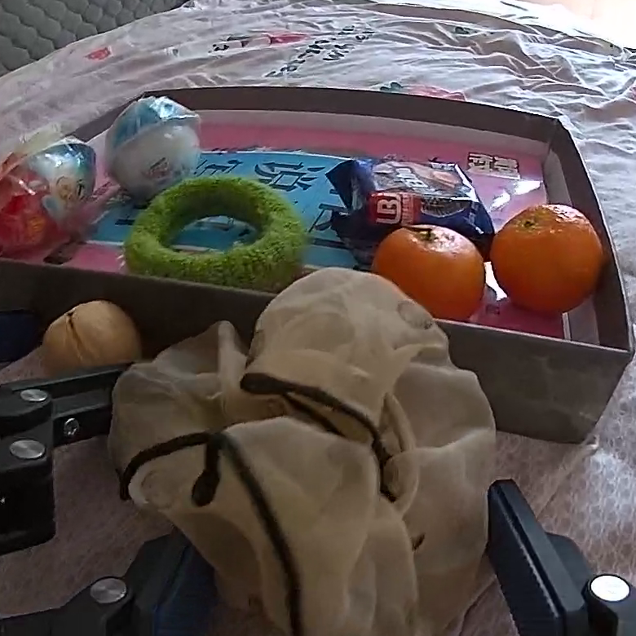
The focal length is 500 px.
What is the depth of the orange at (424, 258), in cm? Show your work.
Actual size ≈ 3.7 cm
Opposite edges: (390, 233), (482, 300)
Size in the image = sqrt((482 - 390)^2 + (300 - 233)^2) = 114 px
Depth = focal length * actual size / size in the image = 500 * 3.7 / 114 = 16.2 cm
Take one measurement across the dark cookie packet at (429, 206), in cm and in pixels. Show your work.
Actual size ≈ 5.6 cm
Opposite edges: (345, 205), (486, 208)
Size in the image = sqrt((486 - 345)^2 + (208 - 205)^2) = 141 px
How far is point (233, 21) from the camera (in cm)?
59.3
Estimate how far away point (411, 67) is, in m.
0.44
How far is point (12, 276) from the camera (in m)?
0.15
